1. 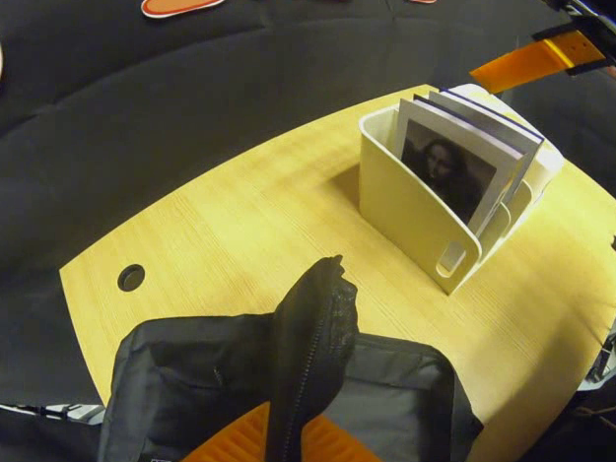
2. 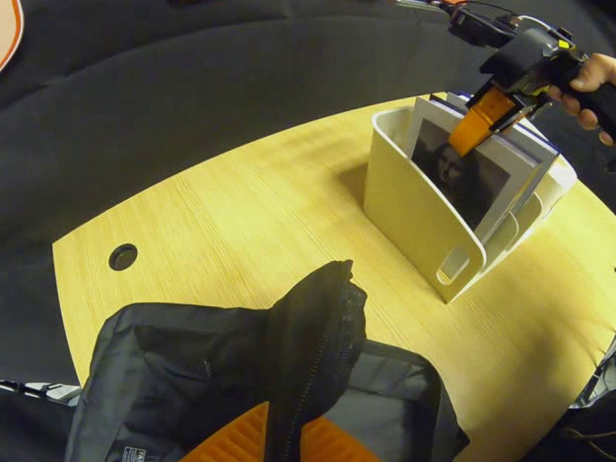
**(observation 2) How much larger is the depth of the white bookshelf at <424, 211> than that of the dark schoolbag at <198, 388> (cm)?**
~9.4cm

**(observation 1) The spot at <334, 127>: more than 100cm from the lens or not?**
No

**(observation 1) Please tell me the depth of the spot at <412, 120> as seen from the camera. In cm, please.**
~36.1cm

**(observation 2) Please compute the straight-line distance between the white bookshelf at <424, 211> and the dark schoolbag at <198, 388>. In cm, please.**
~35.7cm

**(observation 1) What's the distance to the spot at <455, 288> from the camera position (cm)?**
~41.1cm

